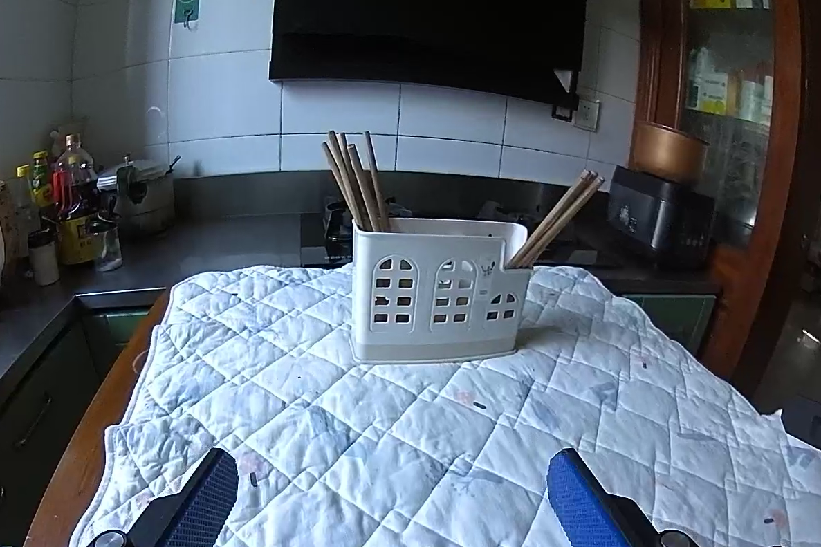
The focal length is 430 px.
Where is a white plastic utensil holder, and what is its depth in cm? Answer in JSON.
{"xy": [435, 290], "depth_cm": 42.1}
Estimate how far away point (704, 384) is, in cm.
43.6
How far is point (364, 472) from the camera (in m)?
0.315
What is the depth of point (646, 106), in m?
1.116
